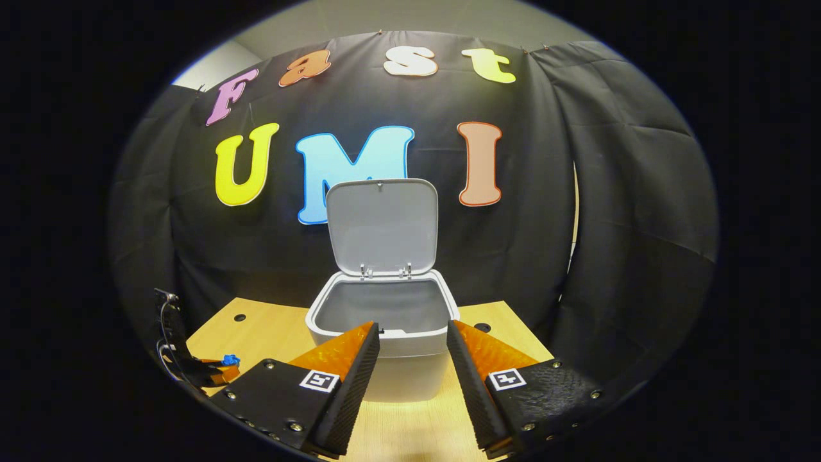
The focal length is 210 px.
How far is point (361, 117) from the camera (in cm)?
49.6
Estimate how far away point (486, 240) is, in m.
0.640
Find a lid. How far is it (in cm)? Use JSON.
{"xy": [383, 210], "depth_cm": 34.2}
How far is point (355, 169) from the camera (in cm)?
51.9
